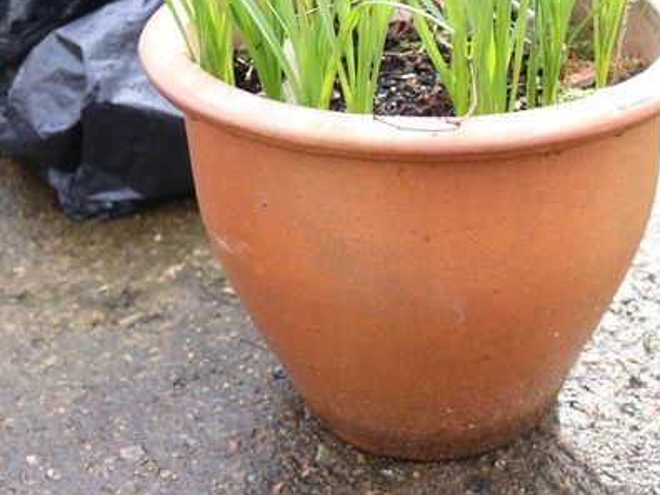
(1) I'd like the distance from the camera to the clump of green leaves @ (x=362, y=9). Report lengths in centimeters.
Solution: about 112.2 centimetres
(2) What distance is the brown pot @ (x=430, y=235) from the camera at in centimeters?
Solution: about 113.4 centimetres
